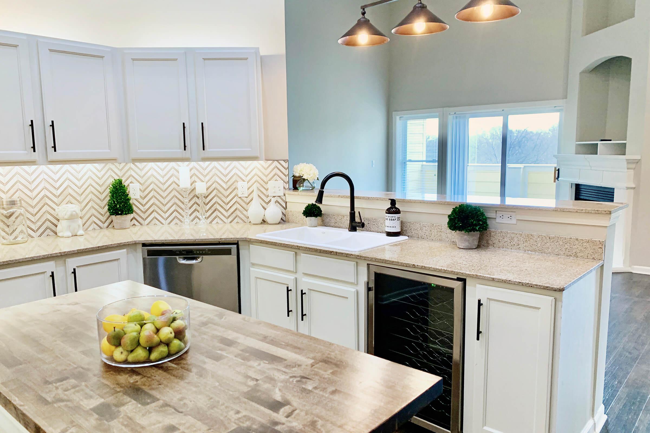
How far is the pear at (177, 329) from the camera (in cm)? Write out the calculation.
Endpoints: (178, 319), (179, 339)
True size ~ 5.5 cm
Size in the image = sqrt((179 - 178)**2 + (339 - 319)**2) = 20 px
Focal length ~ 470 px
Distance = focal length * true size / size in the image = 470 * 5.5 / 20 = 129.2 cm
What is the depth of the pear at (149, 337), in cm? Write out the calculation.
Endpoints: (139, 340), (160, 340)
True size ~ 5.6 cm
Size in the image = 160 - 139 = 21 px
Distance = focal length * true size / size in the image = 470 * 5.6 / 21 = 125.3 cm
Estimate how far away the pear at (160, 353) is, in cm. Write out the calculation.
Endpoints: (149, 352), (168, 352)
True size ~ 5.0 cm
Size in the image = 168 - 149 = 19 px
Distance = focal length * true size / size in the image = 470 * 5.0 / 19 = 123.7 cm
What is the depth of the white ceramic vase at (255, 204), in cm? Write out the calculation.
Endpoints: (255, 184), (258, 224)
True size ~ 32.0 cm
Size in the image = sqrt((258 - 255)**2 + (224 - 184)**2) = 40 px
Distance = focal length * true size / size in the image = 470 * 32.0 / 40 = 376.0 cm
